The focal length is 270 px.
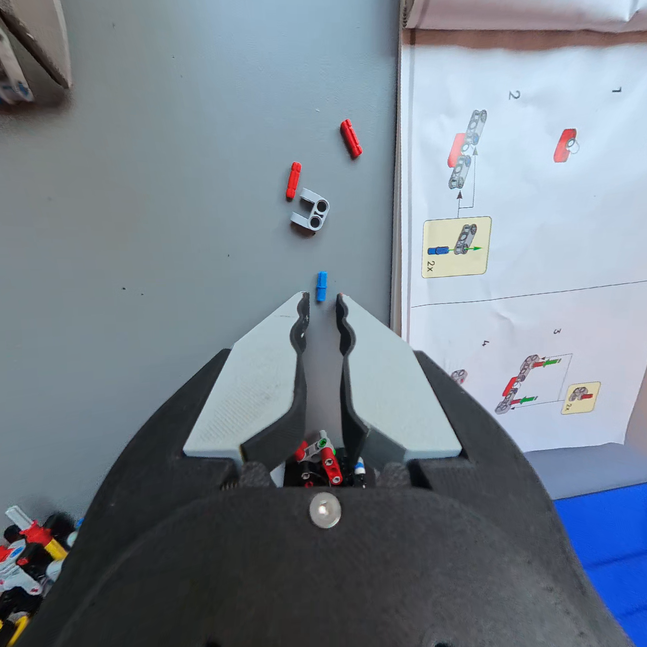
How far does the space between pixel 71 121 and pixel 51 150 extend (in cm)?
1.5

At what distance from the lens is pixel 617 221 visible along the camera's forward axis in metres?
0.156

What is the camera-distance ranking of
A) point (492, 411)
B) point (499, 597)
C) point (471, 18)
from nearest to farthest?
point (499, 597) → point (471, 18) → point (492, 411)

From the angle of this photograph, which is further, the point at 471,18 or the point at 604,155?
the point at 604,155

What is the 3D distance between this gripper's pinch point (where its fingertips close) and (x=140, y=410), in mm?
127

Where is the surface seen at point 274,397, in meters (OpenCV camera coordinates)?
(-0.014, 0.021, 0.077)

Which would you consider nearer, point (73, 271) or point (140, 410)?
point (73, 271)

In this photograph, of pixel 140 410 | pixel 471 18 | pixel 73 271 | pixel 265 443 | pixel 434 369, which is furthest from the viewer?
pixel 140 410

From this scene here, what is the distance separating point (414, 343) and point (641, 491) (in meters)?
0.287

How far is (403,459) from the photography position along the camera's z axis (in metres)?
0.063

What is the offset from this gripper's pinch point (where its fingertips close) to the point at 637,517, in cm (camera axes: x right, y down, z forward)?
(26.0, 17.4, 7.1)

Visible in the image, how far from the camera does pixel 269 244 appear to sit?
0.141 meters

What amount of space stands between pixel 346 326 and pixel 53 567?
219 mm

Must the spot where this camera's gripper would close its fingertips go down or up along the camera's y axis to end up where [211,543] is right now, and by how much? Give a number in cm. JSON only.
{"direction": "down", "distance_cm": 5.1}

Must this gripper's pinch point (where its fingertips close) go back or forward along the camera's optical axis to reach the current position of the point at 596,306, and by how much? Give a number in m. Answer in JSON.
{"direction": "forward", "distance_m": 0.023}

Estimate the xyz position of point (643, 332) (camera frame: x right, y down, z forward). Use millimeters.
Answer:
(223, 6, 189)

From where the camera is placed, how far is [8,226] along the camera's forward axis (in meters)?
0.123

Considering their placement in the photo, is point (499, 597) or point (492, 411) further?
point (492, 411)

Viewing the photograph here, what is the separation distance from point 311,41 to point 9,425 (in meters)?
0.250

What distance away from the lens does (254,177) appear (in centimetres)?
13.0

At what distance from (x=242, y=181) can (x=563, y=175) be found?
0.544 feet

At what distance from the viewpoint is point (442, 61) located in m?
0.122

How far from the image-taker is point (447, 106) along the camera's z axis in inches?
5.04

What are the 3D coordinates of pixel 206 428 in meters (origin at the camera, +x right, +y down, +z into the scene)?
(-0.030, 0.026, 0.068)

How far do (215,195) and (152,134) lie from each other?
0.034 meters

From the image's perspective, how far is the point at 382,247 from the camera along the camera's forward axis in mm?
151

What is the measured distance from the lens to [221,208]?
0.133 metres
